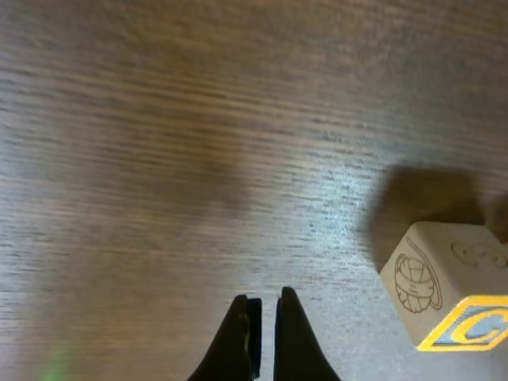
(1) What is the depth value of the block at (463, 301)? No need to be exact.
Solution: I'd say 0.10 meters.
(2) Check whether the width of the block at (463, 301) is under 0.02 meters. (yes/no)
Solution: no
